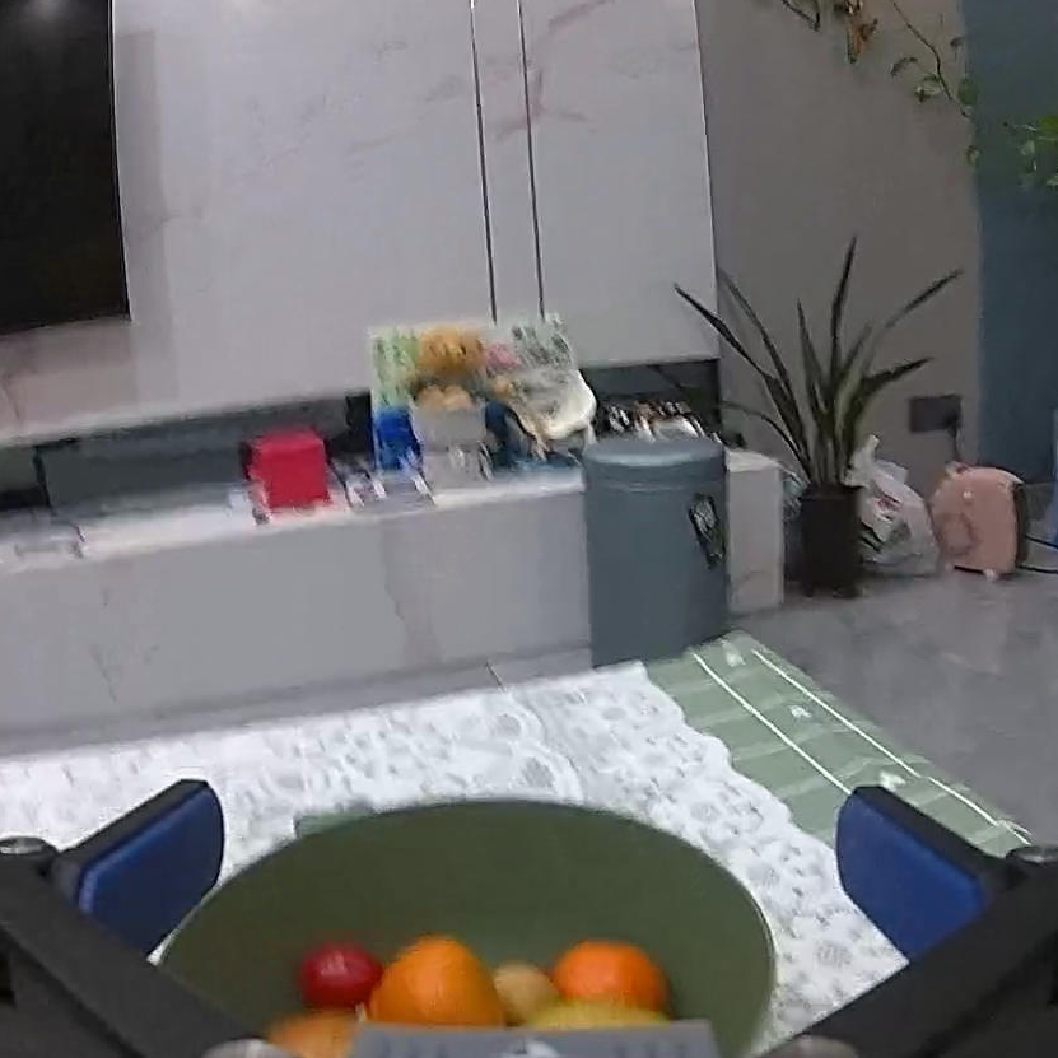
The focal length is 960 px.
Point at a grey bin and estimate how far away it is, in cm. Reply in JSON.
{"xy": [657, 546], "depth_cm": 154.5}
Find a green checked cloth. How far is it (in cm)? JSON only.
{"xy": [802, 740], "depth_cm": 55.8}
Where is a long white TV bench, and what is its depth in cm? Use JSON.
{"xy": [164, 585], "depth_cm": 156.9}
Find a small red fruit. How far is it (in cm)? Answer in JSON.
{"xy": [340, 970], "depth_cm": 32.8}
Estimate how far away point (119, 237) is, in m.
1.54
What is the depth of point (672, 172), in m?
1.90
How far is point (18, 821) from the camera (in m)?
0.51
